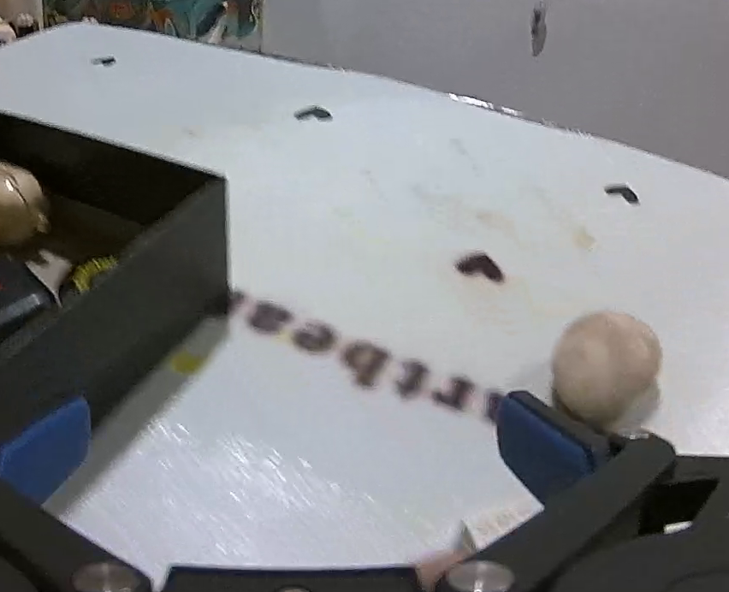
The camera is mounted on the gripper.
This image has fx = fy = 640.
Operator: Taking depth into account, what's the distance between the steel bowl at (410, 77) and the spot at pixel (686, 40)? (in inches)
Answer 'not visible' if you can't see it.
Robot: not visible
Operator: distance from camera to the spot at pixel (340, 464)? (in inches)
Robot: about 9.8 inches
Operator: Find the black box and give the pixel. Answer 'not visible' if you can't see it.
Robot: (149, 245)
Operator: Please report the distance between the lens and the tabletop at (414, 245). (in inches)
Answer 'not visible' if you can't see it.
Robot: about 14.7 inches
